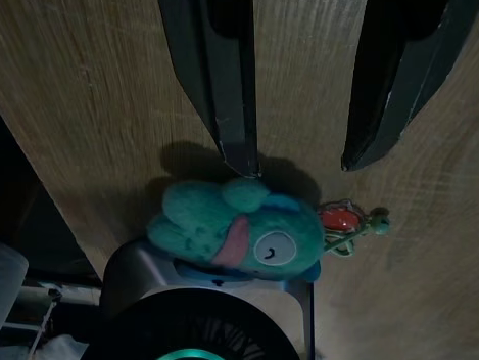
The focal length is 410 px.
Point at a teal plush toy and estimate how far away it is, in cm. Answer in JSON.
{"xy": [235, 225], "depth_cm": 22.1}
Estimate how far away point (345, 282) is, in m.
0.366
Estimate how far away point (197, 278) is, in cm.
26.4
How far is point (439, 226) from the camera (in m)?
0.281
